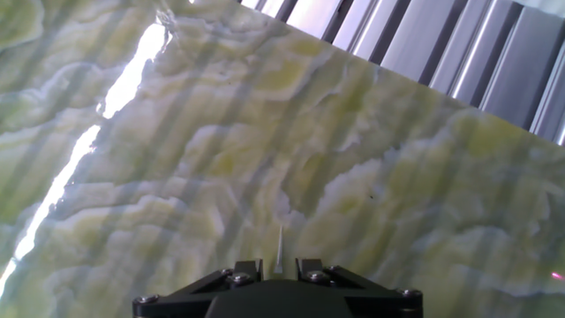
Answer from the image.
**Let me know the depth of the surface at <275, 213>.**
280 mm or so.

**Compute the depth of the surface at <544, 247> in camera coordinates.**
I'd say 269 mm.

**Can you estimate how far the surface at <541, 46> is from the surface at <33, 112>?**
It comes to 385 mm.

